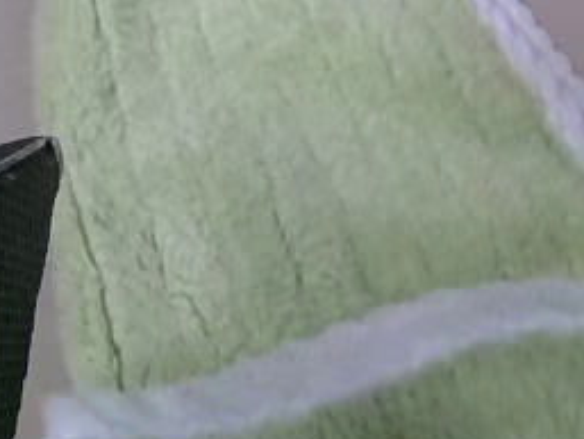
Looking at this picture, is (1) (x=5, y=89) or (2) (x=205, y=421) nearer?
(2) (x=205, y=421)

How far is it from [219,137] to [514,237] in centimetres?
6.3

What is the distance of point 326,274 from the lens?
0.164 meters

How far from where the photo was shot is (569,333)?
153mm

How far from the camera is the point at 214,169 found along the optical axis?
181 millimetres

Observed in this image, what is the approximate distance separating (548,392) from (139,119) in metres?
0.101

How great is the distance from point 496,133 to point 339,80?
0.117 ft

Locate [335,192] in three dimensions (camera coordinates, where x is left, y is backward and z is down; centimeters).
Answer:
(-0.8, -17.6, -0.6)

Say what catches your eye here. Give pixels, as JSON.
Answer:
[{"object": "white hem", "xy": [366, 346]}]

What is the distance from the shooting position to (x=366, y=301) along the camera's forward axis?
160mm

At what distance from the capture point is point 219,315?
160 millimetres

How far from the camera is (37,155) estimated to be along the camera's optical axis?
97mm

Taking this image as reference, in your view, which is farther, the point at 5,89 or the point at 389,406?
the point at 5,89

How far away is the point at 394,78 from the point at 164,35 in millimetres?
55

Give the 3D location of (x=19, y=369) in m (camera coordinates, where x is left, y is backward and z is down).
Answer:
(0.027, -0.090, 0.014)

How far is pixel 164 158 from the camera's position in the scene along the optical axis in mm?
185

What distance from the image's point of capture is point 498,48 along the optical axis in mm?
206

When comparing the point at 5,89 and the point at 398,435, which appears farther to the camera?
the point at 5,89
